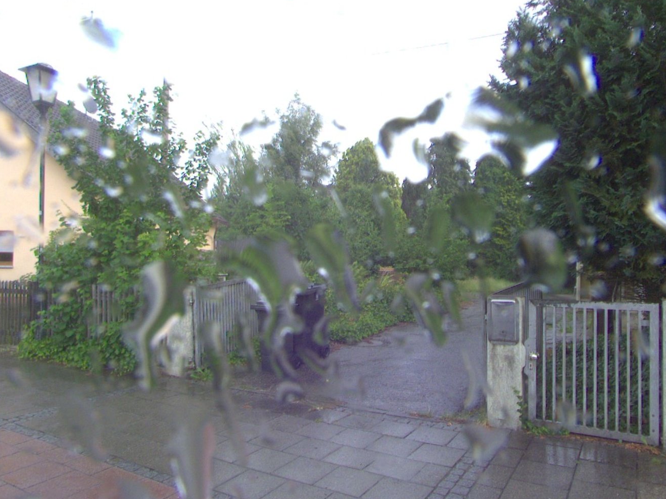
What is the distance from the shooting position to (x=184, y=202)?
7644 mm

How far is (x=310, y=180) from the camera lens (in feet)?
146

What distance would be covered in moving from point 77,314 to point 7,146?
466 inches

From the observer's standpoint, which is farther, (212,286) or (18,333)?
(18,333)

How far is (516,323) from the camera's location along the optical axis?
4115 millimetres

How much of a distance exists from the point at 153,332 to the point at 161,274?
0.73 m

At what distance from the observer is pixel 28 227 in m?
15.8

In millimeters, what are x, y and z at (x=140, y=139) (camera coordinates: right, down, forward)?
(-2960, -1631, 7782)

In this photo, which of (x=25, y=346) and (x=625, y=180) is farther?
(x=25, y=346)

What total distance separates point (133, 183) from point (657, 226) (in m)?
6.60

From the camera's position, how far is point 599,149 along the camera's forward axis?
12.8 ft

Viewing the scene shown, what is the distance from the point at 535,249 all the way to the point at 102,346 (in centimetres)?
2630

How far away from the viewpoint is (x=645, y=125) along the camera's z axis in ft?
12.1

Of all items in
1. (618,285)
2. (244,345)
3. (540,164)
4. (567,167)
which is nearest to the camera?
(567,167)

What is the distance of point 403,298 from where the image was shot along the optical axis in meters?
11.0

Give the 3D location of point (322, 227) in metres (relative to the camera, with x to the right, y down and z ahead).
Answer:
(-0.33, -0.67, 16.12)

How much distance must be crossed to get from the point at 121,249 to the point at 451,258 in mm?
13183

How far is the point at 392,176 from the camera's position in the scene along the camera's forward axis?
1283 inches

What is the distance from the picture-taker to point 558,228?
465cm

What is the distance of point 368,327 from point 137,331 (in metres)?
4.08

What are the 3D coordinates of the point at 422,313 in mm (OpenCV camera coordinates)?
(1975, 1366, 10917)

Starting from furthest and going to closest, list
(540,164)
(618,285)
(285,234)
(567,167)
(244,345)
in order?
(285,234), (244,345), (618,285), (540,164), (567,167)

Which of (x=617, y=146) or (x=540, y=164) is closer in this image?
(x=617, y=146)
